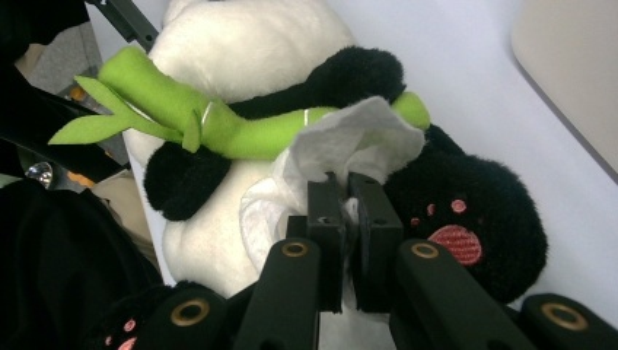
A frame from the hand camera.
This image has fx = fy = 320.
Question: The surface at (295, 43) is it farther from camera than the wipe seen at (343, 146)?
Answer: yes

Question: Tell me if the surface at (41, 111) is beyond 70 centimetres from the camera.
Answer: no

